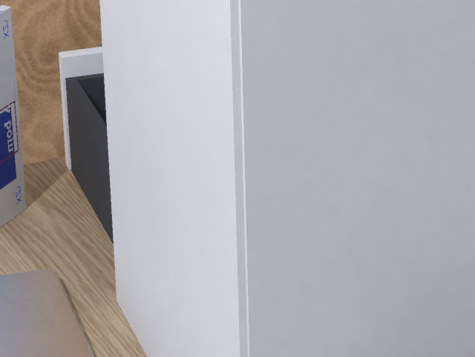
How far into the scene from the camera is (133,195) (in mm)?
1327

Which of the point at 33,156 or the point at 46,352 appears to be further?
the point at 33,156

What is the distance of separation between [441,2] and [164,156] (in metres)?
0.242

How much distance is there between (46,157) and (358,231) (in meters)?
0.787

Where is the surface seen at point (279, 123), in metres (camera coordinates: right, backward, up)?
(0.023, -1.054, 0.030)

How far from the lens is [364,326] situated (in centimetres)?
112.1

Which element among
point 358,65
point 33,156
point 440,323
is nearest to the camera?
point 358,65

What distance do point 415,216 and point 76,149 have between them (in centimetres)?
54.6

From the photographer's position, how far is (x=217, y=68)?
1066 millimetres

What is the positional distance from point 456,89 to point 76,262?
1.635ft

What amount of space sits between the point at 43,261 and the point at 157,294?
22.5 cm

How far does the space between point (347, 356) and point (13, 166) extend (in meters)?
0.510

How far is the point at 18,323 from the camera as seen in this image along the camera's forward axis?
4.542ft

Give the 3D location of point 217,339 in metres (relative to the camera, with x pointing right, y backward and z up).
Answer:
(-0.012, -1.153, -0.095)

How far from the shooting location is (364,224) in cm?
109.5

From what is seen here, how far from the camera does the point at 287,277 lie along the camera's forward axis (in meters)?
1.093

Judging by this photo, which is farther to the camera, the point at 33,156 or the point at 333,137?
the point at 33,156

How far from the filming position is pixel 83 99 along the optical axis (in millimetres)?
1554

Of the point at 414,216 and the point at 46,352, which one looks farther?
the point at 46,352

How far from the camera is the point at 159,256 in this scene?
1.274m

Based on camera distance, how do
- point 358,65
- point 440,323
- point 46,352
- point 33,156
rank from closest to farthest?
point 358,65
point 440,323
point 46,352
point 33,156

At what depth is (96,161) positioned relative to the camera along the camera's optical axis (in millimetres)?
1519

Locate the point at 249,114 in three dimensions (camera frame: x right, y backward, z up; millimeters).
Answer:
(7, -1047, 34)
